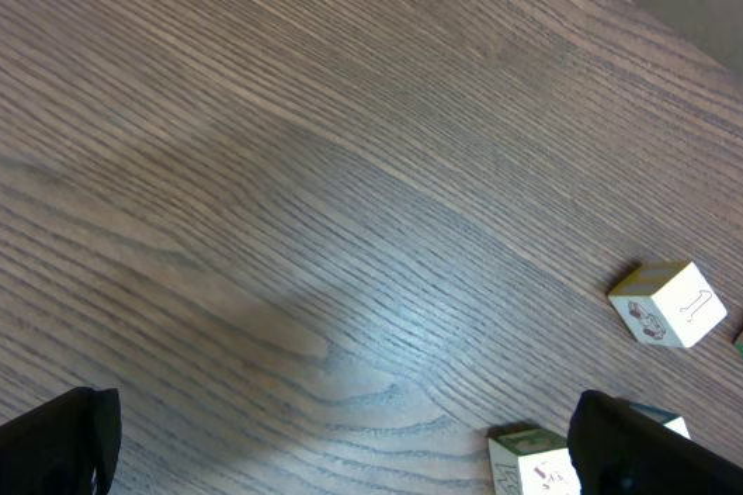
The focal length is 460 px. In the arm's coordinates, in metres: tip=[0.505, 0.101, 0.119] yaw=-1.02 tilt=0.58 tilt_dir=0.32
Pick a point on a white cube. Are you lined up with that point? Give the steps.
White cube: at (537, 478)
Going straight down, the gripper lands at: (287, 353)
Gap right in the image ≈ 0.107 m
Gap up in the image ≈ -0.051 m
Image right, in the arm's axes = (cos(yaw), sin(yaw)) = (cos(-1.02), sin(-1.02)) = (0.523, -0.852)
Image up, in the arm's axes = (-sin(yaw), cos(yaw)) = (0.852, 0.523)
Move = gap right * image right + gap up * image up = 0.107 * (0.523, -0.852) + (-0.051) * (0.852, 0.523) = (0.013, -0.118) m
New position = tip + move = (0.505, 0.101) + (0.013, -0.118) = (0.518, -0.017) m
Length of the move = sqrt(0.013^2 + (-0.118)^2) = 0.119 m
Lined up (within 0.02 m)? 0.119 >= 0.02, so no
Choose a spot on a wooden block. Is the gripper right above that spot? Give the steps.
Wooden block: at (670, 308)
Going straight down, the gripper lands at: (287, 353)
Gap right in the image ≈ 0.177 m
Gap up in the image ≈ 0.024 m
Image right, in the arm's axes = (cos(yaw), sin(yaw)) = (cos(-1.02), sin(-1.02)) = (0.523, -0.852)
Image up, in the arm's axes = (-sin(yaw), cos(yaw)) = (0.852, 0.523)
Move = gap right * image right + gap up * image up = 0.177 * (0.523, -0.852) + 0.024 * (0.852, 0.523) = (0.113, -0.138) m
New position = tip + move = (0.505, 0.101) + (0.113, -0.138) = (0.618, -0.037) m
Length of the move = sqrt(0.113^2 + (-0.138)^2) = 0.178 m
Lined up (within 0.02 m)? 0.178 >= 0.02, so no
